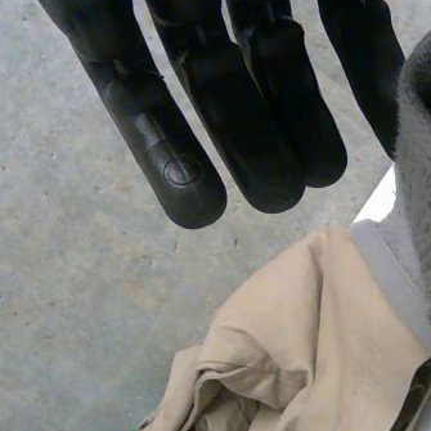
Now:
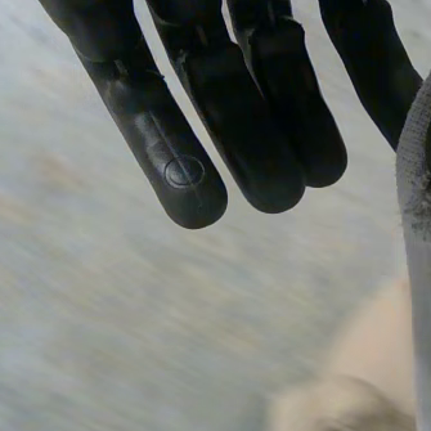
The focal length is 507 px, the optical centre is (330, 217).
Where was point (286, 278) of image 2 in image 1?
[200, 236]
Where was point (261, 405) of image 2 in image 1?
[164, 361]
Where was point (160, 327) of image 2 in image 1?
[63, 274]
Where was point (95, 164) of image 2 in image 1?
[5, 97]
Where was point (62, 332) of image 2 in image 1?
out of view
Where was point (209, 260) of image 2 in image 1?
[120, 210]
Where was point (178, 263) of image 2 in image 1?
[87, 209]
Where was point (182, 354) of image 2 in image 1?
[84, 303]
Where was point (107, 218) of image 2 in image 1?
[14, 155]
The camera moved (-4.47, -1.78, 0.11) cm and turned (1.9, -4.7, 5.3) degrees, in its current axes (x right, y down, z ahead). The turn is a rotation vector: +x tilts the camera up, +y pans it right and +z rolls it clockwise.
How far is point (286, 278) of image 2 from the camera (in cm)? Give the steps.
Match in image 1: (200, 236)
Lens distortion: small
Without the rotation = (200, 236) rotated by (-1.9, 4.7, -5.3) degrees = (246, 262)
Shift in x = 246 - 286 = -40 px
Pixels from centre = 246 - 330 = -84 px
Depth = (focal length × move right - pixels from centre × move ahead) / shift = (507 × (-4.47) - (-84) × 0.11) / (-40) = (-2266.29 - (-9.24)) / (-40) = -2257.05 / (-40) = 56.4 cm
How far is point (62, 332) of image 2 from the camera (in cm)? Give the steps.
Match in image 1: out of view, so can't triangulate
Estimated depth ≈ 52.1 cm
